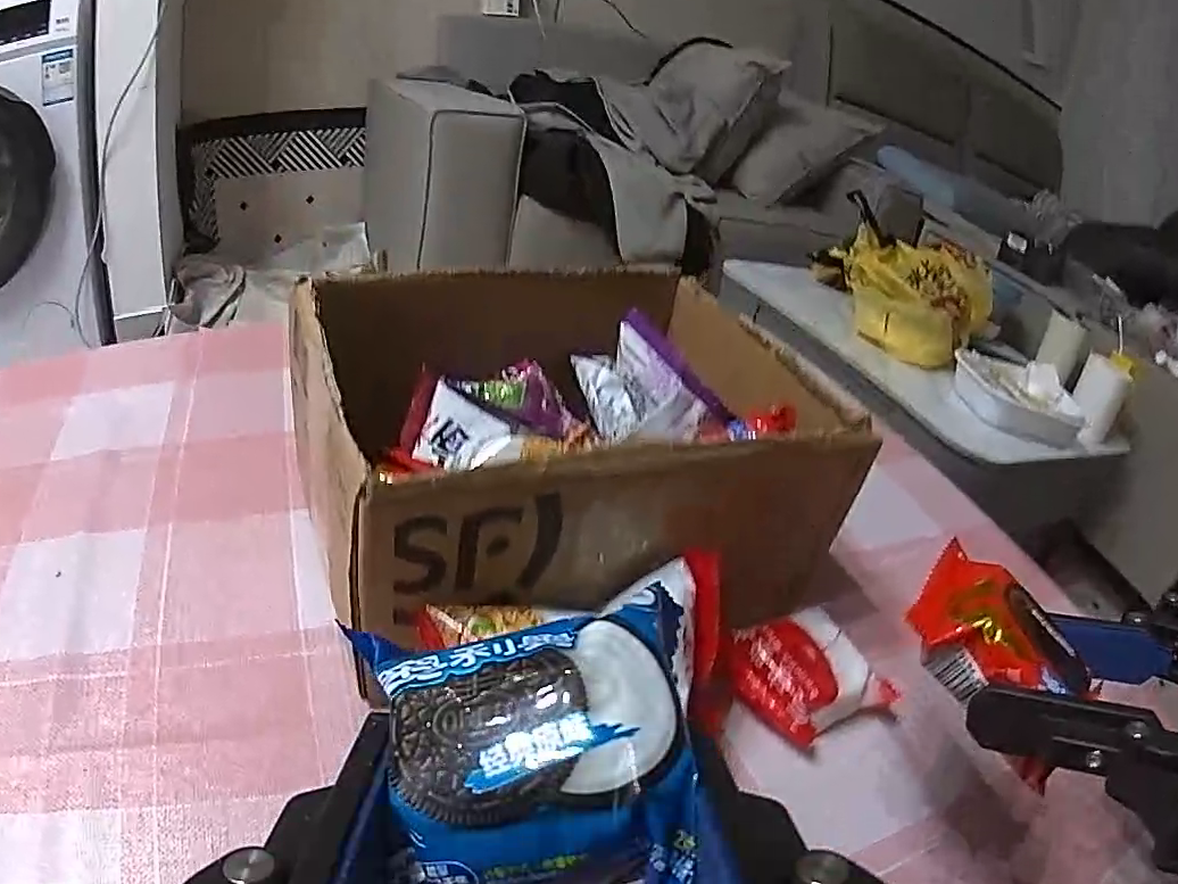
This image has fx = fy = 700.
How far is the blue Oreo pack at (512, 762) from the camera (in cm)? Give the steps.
Actual size: about 4.6 cm
Endpoints: (387, 774), (689, 746)
Size in pixels = sqrt((689 - 387)^2 + (774 - 746)^2) = 303 px
Distance = focal length * actual size / size in pixels = 700 * 4.6 / 303 = 10.6 cm
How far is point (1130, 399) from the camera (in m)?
1.129
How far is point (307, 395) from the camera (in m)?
0.328
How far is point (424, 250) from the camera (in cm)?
140.1
